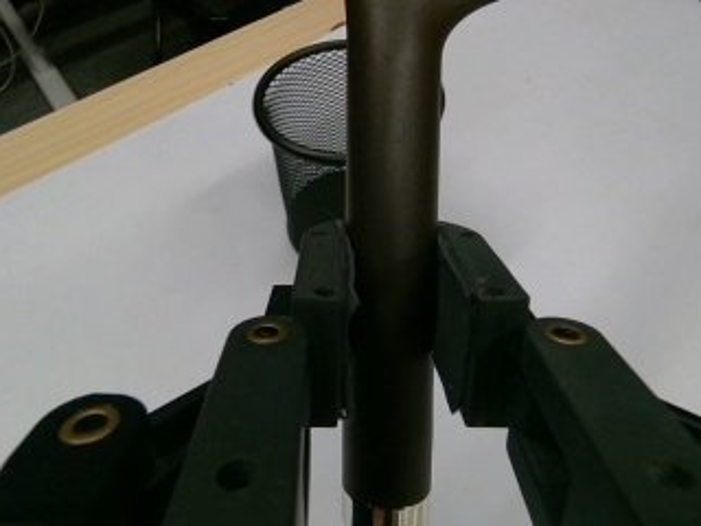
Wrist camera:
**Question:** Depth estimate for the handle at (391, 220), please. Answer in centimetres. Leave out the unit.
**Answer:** 9

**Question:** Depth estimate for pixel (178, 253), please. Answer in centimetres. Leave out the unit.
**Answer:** 30

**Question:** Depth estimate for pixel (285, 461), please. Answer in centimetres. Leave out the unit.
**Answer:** 5

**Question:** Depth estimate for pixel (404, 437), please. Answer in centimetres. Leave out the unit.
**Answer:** 10

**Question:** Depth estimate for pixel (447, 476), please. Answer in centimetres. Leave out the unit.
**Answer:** 22

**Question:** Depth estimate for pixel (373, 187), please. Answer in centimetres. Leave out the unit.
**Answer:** 9

